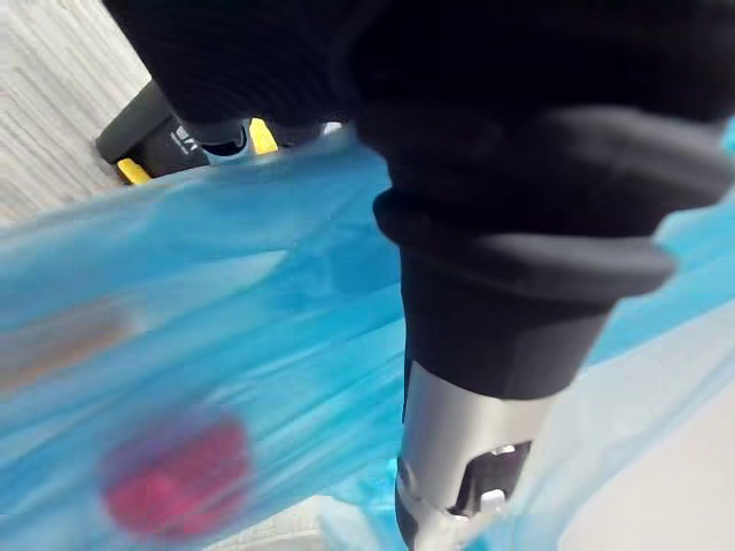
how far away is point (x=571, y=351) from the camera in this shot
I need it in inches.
Roughly 2.7 inches from the viewpoint.

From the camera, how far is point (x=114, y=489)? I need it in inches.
Maybe 6.5 inches.

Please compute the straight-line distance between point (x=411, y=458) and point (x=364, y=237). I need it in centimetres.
Roughly 6.7 centimetres in a straight line.

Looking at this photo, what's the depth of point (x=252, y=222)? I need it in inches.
That's 4.4 inches.

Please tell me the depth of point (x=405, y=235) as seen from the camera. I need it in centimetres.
It's roughly 7.2 centimetres from the lens.

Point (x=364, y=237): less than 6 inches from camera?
yes

